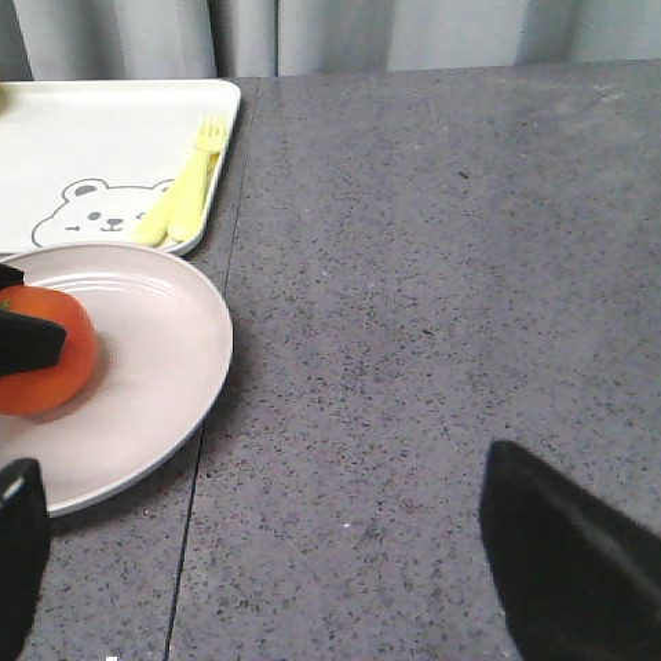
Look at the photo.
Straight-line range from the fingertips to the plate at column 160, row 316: 30.7 centimetres.
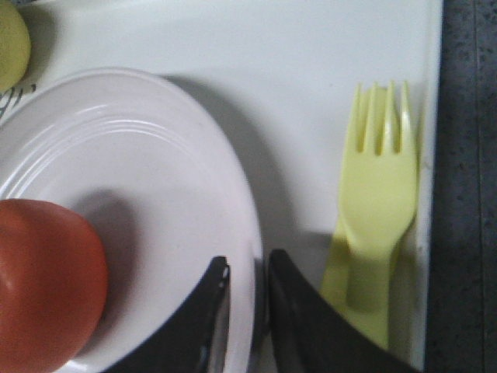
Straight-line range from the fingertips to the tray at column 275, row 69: 9.9 centimetres.
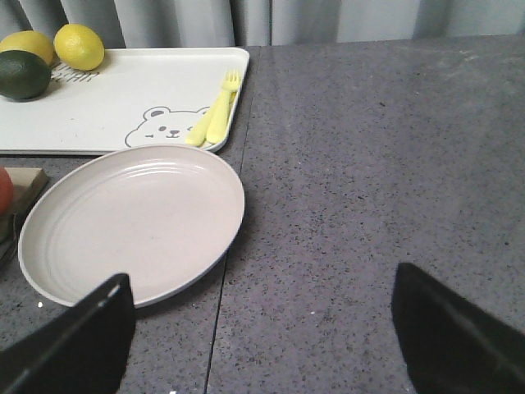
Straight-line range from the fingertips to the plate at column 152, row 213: 30.3 centimetres.
